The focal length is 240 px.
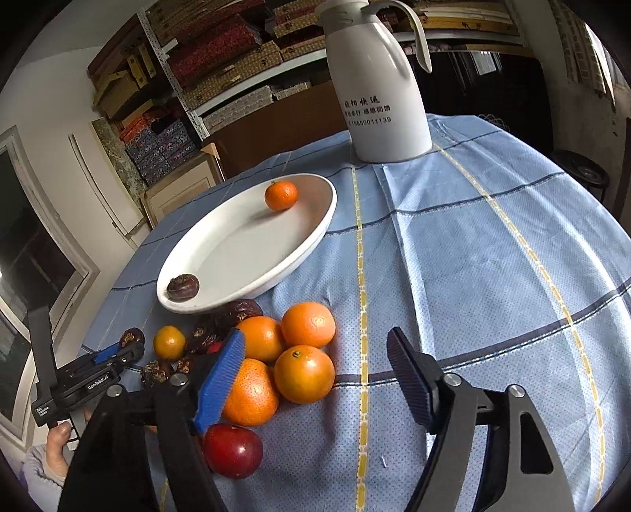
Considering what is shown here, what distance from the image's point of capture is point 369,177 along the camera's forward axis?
1.095 ft

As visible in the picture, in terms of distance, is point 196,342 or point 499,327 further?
point 196,342

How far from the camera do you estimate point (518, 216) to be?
17.4cm

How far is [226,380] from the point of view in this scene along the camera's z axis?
87 mm

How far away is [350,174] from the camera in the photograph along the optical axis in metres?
0.359

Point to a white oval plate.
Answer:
[308,236]

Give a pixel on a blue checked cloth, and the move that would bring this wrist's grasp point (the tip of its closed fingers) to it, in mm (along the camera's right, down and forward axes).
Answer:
[492,256], offset (144, -46, 33)

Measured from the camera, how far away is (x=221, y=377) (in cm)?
8.4

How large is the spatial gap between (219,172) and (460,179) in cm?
117.2

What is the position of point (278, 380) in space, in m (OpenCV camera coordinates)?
(-0.023, 0.066, 0.131)

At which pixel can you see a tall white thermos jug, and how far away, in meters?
(382, 82), 0.261 meters

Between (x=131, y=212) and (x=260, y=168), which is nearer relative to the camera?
(x=260, y=168)

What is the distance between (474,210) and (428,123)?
0.343m

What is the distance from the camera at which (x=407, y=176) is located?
0.974 ft

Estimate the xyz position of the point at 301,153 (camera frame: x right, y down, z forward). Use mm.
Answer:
(-40, -284, 550)

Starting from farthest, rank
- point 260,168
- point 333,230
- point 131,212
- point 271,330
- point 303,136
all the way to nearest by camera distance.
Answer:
point 131,212 > point 303,136 > point 260,168 > point 333,230 > point 271,330

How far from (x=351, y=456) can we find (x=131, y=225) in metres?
1.673

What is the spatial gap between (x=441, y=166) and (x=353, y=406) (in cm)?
31.7

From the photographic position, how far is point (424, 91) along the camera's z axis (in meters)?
1.605

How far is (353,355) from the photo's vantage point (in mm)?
155
